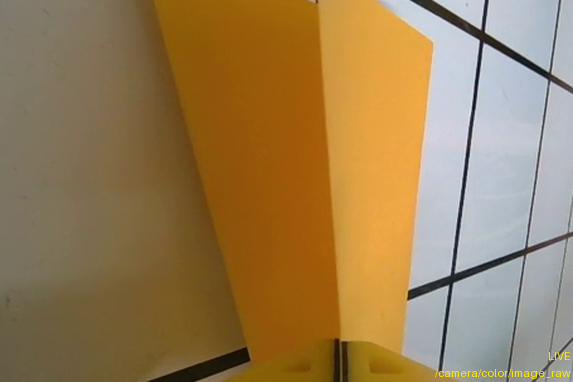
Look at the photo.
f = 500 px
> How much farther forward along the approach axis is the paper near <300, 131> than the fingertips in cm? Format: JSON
{"answer_cm": 2.6}
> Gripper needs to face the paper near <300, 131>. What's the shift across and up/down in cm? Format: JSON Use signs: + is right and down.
{"right_cm": -0.8, "down_cm": -3.7}
